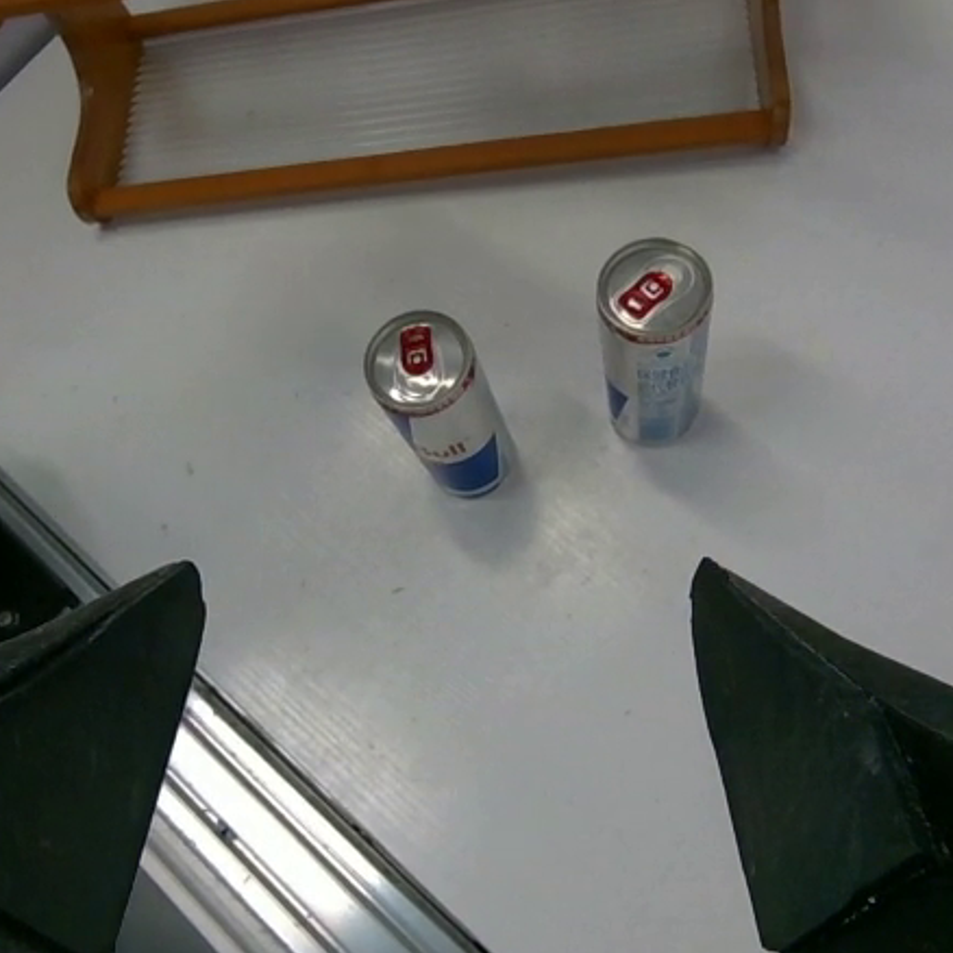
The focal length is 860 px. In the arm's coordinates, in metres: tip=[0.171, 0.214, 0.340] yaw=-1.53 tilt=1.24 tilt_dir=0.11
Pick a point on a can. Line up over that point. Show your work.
Can: pixel (656, 281)
Spot straight below the gripper: (597, 729)
Gap right in the image ≈ 0.046 m
Gap up in the image ≈ 0.183 m
Image right, in the arm's axes = (cos(yaw), sin(yaw)) = (cos(-1.53), sin(-1.53)) = (0.041, -0.999)
Image up, in the arm's axes = (-sin(yaw), cos(yaw)) = (0.999, 0.041)
Move = gap right · image right + gap up · image up = 0.046 · (0.041, -0.999) + 0.183 · (0.999, 0.041) = (0.185, -0.038) m
New position = tip + move = (0.171, 0.214) + (0.185, -0.038) = (0.356, 0.176) m
Length of the move = √(0.185² + (-0.038)²) = 0.189 m
Lined up already (within 0.02 m)? 0.189 ≥ 0.02, so no
